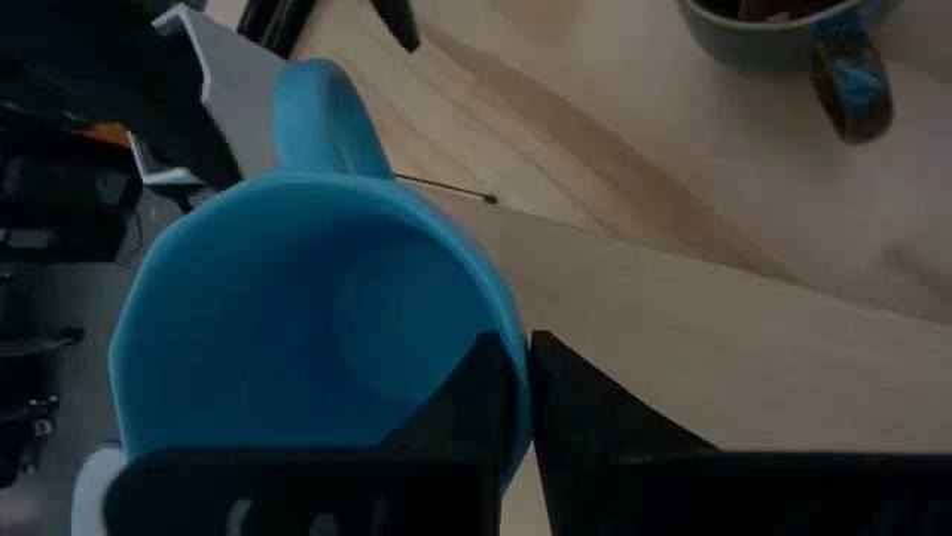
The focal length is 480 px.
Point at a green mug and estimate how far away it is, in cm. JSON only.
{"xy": [814, 43], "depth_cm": 19.3}
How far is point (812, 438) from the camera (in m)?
0.149
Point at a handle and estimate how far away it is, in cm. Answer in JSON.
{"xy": [848, 72], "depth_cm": 18.1}
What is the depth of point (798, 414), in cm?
15.1
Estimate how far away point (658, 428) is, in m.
0.063
